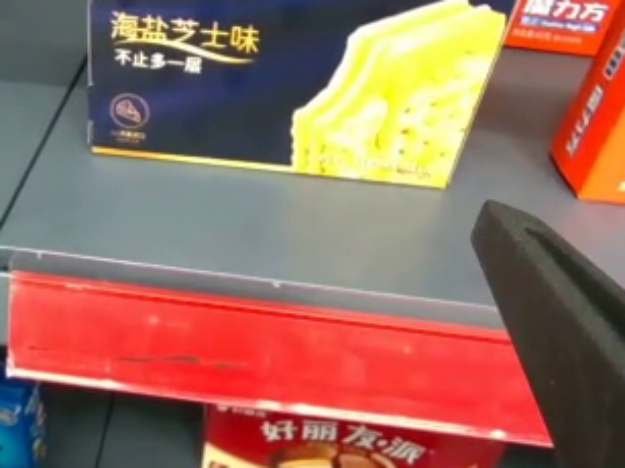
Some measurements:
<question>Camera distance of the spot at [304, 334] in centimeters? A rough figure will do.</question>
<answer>26 centimetres.</answer>
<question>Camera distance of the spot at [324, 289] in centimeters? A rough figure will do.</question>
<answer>26 centimetres.</answer>
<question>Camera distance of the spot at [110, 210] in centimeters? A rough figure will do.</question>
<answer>28 centimetres.</answer>
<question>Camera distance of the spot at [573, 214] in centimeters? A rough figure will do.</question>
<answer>34 centimetres.</answer>
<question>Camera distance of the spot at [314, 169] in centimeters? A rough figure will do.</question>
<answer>33 centimetres.</answer>
